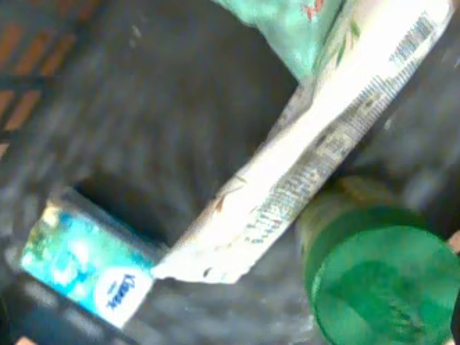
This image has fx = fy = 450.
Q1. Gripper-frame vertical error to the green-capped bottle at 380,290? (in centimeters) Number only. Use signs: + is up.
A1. -6.6

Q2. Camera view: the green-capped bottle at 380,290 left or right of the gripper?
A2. right

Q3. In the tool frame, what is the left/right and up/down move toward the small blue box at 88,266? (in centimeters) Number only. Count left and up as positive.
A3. [8.1, -9.8]

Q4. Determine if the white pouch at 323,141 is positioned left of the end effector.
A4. No

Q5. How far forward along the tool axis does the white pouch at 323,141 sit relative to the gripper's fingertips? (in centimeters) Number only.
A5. 12.8

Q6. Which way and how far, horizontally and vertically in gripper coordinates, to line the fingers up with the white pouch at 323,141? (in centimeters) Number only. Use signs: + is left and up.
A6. [-4.4, -2.1]

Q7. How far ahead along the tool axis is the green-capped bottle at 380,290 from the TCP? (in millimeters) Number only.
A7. 75

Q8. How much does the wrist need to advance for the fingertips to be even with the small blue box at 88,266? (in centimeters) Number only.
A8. 12.7

